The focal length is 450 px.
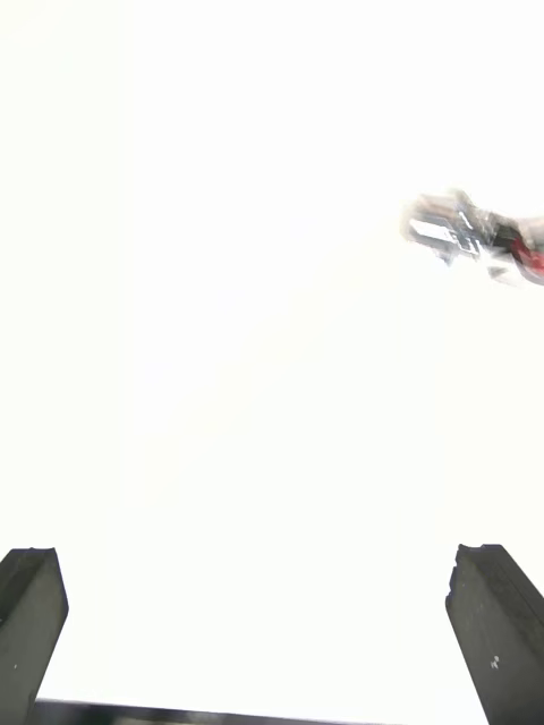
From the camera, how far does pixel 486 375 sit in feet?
0.76

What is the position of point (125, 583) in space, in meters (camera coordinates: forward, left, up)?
(0.346, 0.112, -0.176)

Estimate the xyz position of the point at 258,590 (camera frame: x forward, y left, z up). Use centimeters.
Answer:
(32.0, 0.7, -16.7)

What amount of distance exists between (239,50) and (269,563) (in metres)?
0.30

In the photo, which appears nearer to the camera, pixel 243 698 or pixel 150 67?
pixel 150 67

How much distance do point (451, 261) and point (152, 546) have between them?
0.911 ft

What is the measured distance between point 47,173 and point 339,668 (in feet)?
1.28

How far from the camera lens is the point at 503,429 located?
0.787 feet

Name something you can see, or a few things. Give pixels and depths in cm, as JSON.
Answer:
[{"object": "round metal socket", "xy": [447, 228], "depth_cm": 21.0}]

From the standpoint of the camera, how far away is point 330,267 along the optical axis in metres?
0.23

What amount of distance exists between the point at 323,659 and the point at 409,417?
0.22m

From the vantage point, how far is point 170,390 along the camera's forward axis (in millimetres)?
274

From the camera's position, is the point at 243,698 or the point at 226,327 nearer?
the point at 226,327

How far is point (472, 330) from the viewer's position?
8.84 inches

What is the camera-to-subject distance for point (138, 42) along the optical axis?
0.685 feet

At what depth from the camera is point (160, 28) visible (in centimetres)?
20.5

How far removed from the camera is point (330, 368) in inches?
9.75

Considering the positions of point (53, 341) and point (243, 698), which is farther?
point (243, 698)
